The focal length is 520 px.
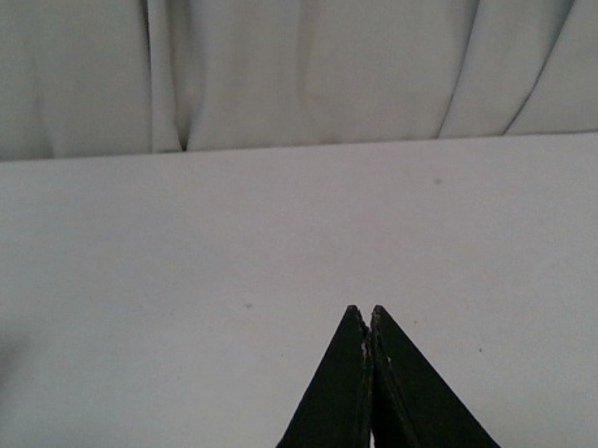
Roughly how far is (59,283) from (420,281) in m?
0.27

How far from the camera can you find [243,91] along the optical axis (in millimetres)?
521

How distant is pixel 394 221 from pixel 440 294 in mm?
96

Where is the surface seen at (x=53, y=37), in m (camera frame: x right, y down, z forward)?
(-0.218, -0.167, 0.456)

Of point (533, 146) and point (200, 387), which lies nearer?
point (200, 387)

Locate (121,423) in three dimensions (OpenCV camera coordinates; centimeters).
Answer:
(-9.6, 10.9, 28.7)

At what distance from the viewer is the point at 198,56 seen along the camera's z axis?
0.49m

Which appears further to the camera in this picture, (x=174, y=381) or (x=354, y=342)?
(x=174, y=381)

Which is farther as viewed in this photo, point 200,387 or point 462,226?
point 462,226

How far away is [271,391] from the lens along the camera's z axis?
0.999ft

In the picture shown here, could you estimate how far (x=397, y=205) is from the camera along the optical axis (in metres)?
0.47

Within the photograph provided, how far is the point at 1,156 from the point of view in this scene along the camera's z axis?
1.824 ft

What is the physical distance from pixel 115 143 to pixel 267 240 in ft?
0.74

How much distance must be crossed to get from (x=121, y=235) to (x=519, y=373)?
0.32 meters

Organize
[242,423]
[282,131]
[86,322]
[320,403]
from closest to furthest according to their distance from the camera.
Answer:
[320,403] → [242,423] → [86,322] → [282,131]

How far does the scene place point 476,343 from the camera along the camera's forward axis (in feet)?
1.10

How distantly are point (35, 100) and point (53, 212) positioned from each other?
12.6 centimetres

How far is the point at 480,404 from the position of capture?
0.30 metres

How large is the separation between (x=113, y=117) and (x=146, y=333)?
10.46 inches

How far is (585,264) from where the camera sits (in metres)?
0.40

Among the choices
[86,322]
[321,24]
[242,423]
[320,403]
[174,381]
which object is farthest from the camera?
[321,24]

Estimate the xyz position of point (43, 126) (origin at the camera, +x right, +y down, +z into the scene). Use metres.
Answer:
(-0.262, -0.100, 0.530)

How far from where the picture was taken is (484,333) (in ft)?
1.12
